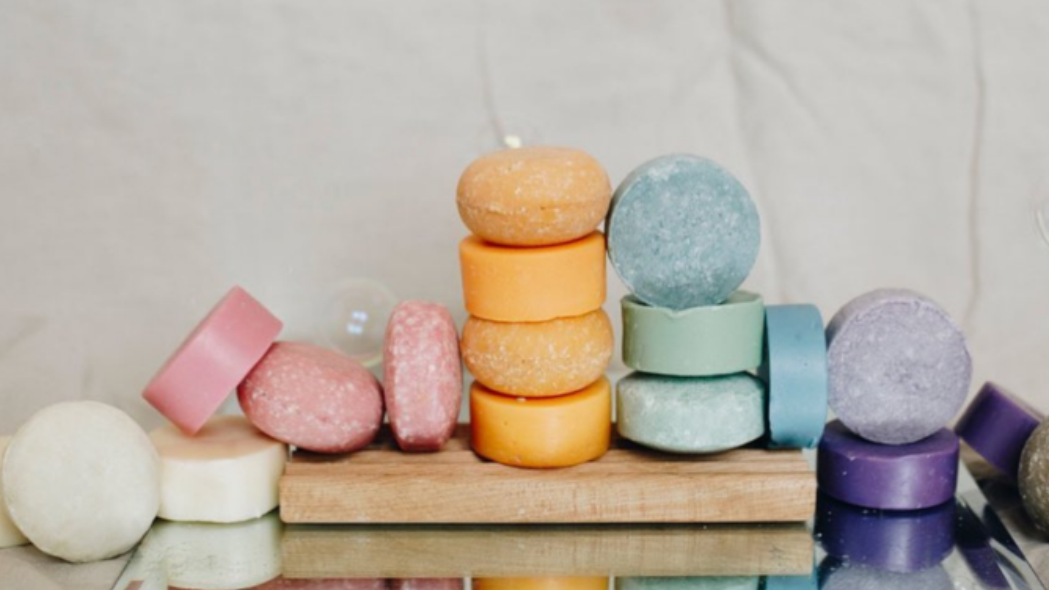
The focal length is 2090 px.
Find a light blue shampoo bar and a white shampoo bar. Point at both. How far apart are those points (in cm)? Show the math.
Light blue shampoo bar: pixel (682, 233), depth ≈ 87.9 cm
White shampoo bar: pixel (80, 480), depth ≈ 85.0 cm
Offset in the image plane ≈ 26.5 cm
Depth offset = 87.9 - 85.0 = 2.9 cm
Straight-line distance = √(offset in the image plane² + depth offset²) = √(26.5² + 2.9²) = 26.7 cm
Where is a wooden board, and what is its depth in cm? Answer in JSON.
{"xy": [548, 491], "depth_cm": 87.5}
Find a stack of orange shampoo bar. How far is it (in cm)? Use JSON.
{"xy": [536, 305], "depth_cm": 87.0}
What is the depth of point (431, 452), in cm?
90.9
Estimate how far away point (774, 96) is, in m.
1.090
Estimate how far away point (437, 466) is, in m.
0.889
